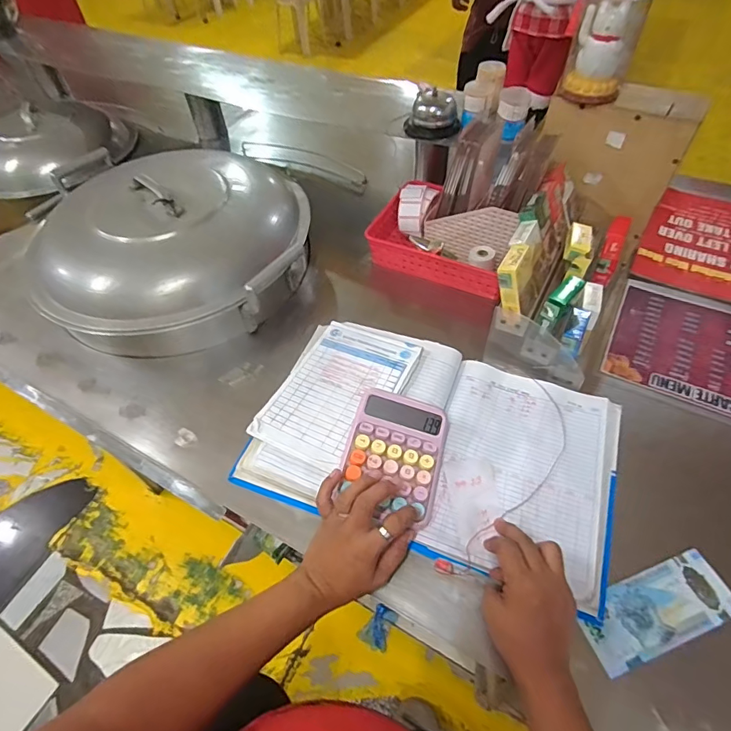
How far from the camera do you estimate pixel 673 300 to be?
732 millimetres

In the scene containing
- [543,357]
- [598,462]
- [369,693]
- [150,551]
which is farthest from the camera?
[150,551]

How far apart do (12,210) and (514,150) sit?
4.708 ft

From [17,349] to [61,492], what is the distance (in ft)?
3.710

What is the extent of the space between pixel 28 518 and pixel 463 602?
172.1 cm

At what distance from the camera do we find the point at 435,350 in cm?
63.8

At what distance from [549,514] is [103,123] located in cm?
128.9

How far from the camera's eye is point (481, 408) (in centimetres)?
59.7

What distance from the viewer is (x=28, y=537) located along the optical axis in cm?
153.3

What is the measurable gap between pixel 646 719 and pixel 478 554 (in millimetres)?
189

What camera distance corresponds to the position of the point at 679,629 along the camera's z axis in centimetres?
44.2

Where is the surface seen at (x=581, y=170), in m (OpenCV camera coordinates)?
(0.344, -0.311, 0.716)

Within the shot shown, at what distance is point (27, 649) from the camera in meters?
1.327

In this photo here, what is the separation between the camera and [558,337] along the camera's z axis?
57.8 cm

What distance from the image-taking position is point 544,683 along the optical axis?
382 millimetres

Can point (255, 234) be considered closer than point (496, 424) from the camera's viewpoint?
No

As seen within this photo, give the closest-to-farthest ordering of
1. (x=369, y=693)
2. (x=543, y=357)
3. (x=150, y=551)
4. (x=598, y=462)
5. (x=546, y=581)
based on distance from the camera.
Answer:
(x=546, y=581)
(x=598, y=462)
(x=543, y=357)
(x=369, y=693)
(x=150, y=551)

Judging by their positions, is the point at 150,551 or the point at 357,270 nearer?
the point at 357,270

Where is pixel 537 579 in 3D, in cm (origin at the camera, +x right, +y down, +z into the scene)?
(16.0, 19.9, 41.9)

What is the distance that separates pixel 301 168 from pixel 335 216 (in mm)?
211

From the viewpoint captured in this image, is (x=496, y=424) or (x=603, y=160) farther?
(x=603, y=160)

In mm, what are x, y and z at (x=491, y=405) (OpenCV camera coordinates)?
(168, 53, 601)

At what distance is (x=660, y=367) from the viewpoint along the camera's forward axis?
2.118ft
